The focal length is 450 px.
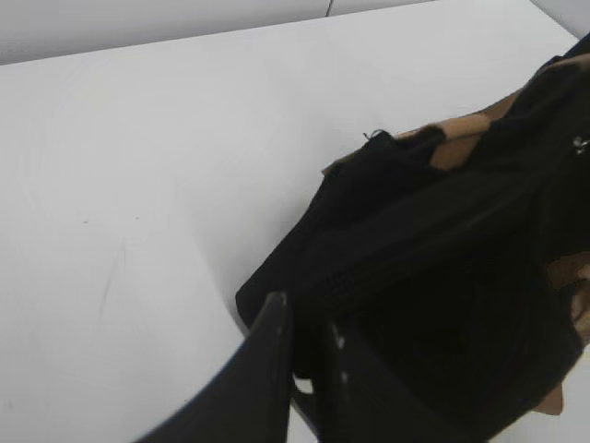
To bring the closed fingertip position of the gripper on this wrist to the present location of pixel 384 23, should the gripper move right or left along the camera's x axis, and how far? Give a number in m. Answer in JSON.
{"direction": "right", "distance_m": 0.105}

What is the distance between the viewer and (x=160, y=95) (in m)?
0.404

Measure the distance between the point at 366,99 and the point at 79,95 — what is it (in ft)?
0.894

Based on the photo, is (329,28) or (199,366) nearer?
(199,366)

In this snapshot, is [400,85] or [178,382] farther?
[400,85]

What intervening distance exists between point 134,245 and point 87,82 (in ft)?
0.538

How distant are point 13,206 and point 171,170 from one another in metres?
0.110

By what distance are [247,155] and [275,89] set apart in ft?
0.304

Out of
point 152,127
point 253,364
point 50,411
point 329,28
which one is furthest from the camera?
point 329,28

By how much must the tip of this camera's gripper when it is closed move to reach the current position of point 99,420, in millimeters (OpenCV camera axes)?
(-112, 85, 133)

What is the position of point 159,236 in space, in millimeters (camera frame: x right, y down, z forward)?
(-100, 20, 328)

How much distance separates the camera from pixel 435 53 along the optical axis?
0.557 m

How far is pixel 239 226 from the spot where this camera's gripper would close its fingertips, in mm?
239

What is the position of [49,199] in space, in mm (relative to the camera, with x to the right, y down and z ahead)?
(-174, -6, 319)

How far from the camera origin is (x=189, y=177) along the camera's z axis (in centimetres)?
36.4

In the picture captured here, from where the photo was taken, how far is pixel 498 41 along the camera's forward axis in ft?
1.995

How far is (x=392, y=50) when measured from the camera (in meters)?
0.538

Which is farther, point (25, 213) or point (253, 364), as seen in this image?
point (25, 213)

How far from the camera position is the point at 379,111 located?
0.472 metres

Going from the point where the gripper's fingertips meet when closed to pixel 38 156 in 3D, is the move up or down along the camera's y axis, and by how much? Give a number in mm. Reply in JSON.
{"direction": "up", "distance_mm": 71}

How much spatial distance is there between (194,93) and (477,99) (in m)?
0.323

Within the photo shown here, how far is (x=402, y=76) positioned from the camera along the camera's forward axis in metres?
0.515

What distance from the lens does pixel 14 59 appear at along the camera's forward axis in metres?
0.405

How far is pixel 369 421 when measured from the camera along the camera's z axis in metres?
0.066

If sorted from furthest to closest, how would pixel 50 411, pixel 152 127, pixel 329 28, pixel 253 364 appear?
pixel 329 28, pixel 152 127, pixel 50 411, pixel 253 364

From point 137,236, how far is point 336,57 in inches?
11.95

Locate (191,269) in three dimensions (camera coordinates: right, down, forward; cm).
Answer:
(-7.6, 4.3, 32.1)
